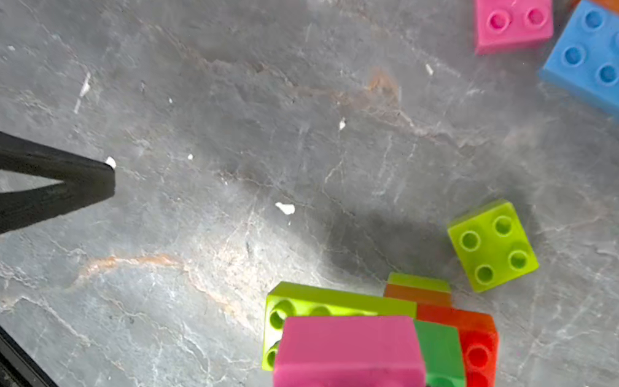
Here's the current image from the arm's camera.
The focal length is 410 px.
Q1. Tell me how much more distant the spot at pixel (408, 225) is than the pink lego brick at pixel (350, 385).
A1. The spot at pixel (408, 225) is farther by 13.2 centimetres.

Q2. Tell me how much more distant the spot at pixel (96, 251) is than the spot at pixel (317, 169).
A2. The spot at pixel (96, 251) is farther by 4.6 centimetres.

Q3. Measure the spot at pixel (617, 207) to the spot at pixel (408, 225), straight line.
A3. Estimated: 10.1 centimetres.

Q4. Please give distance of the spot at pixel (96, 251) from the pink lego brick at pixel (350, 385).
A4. It comes to 23.6 centimetres.

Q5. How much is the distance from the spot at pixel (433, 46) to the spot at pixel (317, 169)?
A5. It's about 8.6 centimetres.

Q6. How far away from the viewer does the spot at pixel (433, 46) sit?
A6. I'd estimate 20.4 centimetres.

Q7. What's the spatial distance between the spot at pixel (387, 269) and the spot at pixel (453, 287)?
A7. Somewhere around 3.5 centimetres.

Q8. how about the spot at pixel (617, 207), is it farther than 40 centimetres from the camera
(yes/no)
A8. No.

